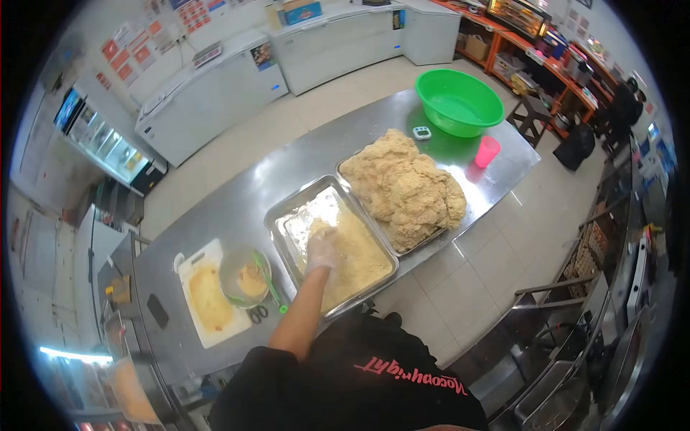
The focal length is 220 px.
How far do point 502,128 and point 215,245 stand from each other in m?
1.288

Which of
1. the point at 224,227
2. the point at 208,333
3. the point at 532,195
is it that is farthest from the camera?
the point at 532,195

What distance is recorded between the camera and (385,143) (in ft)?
1.998

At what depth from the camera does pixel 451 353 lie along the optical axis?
3.740 feet

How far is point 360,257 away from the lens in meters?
0.640

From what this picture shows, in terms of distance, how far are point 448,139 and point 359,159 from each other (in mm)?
423

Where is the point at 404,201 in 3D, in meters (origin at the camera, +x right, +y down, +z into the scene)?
(0.151, -0.051, 0.548)

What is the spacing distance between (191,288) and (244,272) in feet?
0.854

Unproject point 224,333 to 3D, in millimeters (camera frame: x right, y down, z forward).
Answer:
(-406, 378, 590)

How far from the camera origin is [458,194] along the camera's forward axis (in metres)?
0.569

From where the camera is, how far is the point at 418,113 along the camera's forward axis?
32.84 inches

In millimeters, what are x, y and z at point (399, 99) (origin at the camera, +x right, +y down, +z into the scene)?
(246, -555, 875)

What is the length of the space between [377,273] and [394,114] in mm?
662

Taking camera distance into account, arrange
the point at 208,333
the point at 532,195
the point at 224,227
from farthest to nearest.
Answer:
1. the point at 532,195
2. the point at 224,227
3. the point at 208,333

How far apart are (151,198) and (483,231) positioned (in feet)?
11.501

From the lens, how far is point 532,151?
0.706 metres

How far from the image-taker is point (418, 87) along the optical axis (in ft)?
2.413

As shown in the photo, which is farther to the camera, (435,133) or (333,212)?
(435,133)

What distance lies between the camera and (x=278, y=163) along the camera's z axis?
2.779 feet

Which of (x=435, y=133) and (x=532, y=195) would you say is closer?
(x=435, y=133)

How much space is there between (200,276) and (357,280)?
57.1 centimetres

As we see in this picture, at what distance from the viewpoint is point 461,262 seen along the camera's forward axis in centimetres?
138.3
